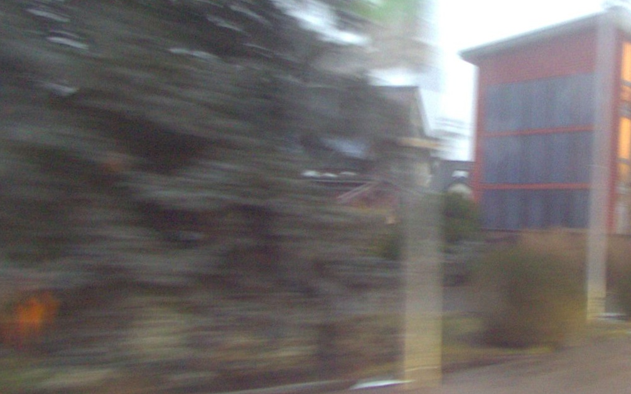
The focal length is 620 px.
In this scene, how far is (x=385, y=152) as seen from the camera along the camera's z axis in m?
7.27

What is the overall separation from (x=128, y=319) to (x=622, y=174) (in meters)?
22.2

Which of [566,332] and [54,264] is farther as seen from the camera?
[566,332]

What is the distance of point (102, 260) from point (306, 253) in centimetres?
243

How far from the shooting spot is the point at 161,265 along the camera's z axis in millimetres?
6722

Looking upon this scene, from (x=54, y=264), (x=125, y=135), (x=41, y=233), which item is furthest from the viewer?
(x=125, y=135)

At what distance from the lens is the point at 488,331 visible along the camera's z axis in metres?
7.90

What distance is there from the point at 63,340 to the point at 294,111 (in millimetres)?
3621

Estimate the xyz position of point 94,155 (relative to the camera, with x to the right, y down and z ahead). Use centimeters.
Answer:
(-214, -38, 661)

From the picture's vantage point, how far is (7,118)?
6.72m

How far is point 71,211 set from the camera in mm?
7014

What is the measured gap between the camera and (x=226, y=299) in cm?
754

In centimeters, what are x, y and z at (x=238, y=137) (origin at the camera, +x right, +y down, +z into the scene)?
(-85, -65, 746)

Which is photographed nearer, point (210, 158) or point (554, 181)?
point (210, 158)

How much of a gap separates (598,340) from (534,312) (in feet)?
4.36

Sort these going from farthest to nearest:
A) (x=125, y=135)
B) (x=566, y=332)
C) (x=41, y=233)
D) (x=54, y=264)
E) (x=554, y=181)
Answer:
(x=554, y=181) → (x=125, y=135) → (x=566, y=332) → (x=41, y=233) → (x=54, y=264)

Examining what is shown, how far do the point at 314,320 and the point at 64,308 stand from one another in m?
2.73

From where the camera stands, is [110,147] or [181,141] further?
[181,141]

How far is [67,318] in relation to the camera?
7036mm

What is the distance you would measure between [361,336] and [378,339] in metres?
0.35

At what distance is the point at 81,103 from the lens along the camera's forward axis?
6828 millimetres

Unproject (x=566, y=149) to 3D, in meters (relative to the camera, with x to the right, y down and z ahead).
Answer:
(10.10, -1.87, 24.12)

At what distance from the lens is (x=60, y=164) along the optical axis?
6500 millimetres
